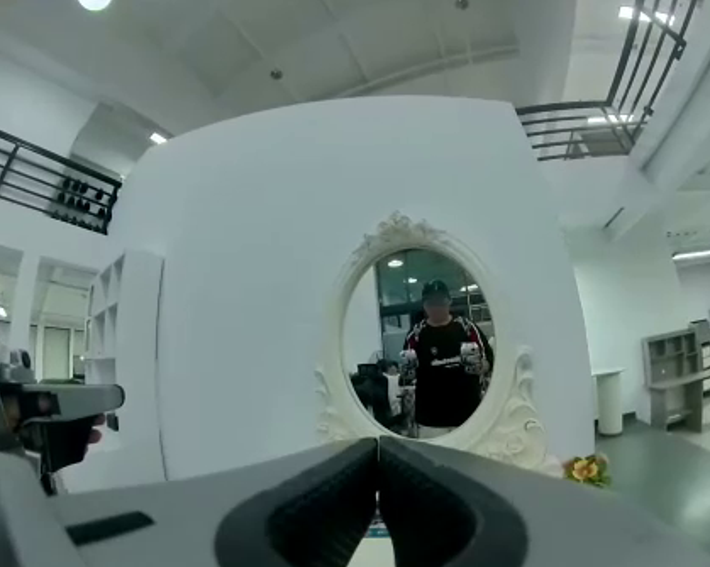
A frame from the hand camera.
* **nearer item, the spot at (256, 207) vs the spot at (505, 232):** spot at (505, 232)
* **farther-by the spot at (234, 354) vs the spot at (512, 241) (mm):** 362
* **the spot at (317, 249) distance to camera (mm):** 906
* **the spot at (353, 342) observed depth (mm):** 789
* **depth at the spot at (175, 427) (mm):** 1120
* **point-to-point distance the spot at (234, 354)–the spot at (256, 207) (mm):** 657
